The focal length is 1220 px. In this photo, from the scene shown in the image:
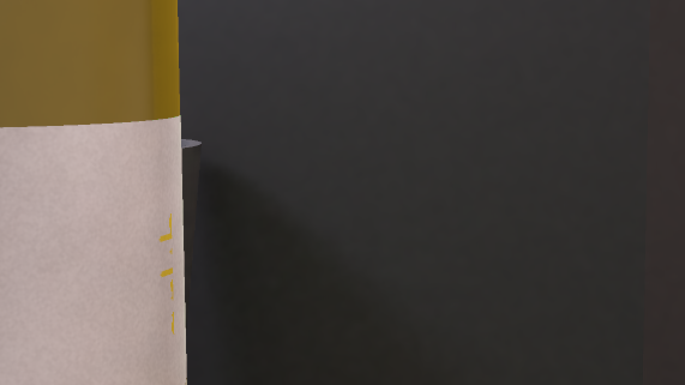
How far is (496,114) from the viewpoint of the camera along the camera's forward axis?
30.1 cm

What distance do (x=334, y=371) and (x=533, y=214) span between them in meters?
0.09

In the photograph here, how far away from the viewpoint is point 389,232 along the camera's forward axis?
1.086 feet

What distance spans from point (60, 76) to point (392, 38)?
0.14 m

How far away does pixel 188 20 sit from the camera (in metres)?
0.39

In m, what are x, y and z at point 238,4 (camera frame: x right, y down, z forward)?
(-0.032, -0.057, 0.368)

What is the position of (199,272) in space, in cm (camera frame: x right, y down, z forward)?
(-4.6, 2.6, 39.4)

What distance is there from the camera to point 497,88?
0.30m

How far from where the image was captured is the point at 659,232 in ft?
0.91

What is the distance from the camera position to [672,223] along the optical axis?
0.923 ft

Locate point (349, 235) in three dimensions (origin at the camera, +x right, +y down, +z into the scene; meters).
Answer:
(0.002, 0.012, 0.342)

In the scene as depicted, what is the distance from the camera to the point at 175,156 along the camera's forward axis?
0.22m

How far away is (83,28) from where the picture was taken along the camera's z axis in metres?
0.20

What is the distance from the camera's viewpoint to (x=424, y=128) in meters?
0.32

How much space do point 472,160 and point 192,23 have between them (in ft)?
0.40
